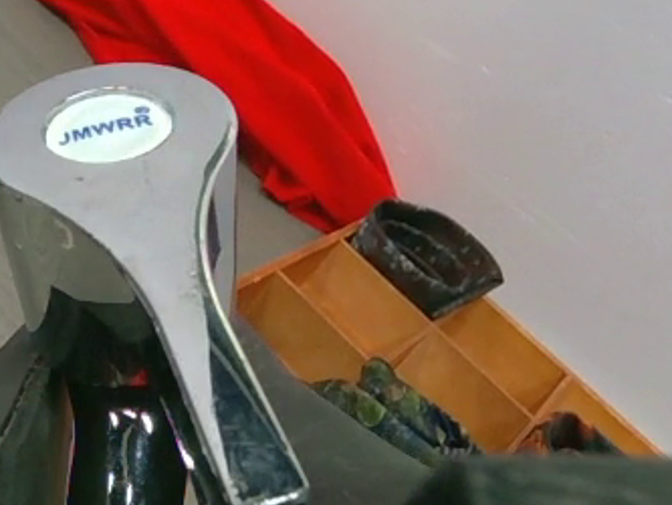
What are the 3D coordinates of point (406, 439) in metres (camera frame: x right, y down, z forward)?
(0.032, 0.091, 0.444)

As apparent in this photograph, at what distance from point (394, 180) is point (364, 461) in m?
0.666

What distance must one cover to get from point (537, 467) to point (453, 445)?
447 millimetres

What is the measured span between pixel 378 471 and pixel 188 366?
0.066 ft

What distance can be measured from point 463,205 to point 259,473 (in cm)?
65.8

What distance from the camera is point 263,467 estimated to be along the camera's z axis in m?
0.082

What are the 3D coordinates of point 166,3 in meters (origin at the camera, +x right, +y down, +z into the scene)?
(-0.136, -0.201, 0.685)

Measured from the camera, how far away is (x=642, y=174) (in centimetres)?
67.0

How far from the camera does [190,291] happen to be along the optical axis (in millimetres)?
87

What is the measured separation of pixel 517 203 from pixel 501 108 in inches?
2.90

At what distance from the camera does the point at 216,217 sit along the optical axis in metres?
0.098

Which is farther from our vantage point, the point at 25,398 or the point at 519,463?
the point at 25,398

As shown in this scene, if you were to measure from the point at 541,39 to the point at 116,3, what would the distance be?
330 millimetres

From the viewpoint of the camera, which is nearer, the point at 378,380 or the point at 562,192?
the point at 378,380

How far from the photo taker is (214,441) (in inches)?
3.32

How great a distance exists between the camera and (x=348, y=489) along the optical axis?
7.7 cm

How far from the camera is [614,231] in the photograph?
2.254ft

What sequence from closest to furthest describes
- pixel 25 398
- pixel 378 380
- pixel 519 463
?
pixel 519 463
pixel 25 398
pixel 378 380

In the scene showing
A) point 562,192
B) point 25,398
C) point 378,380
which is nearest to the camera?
point 25,398

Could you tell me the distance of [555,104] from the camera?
0.680m

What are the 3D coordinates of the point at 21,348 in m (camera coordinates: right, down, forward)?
(-0.043, 0.013, 0.116)

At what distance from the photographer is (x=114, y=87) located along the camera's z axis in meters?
0.104
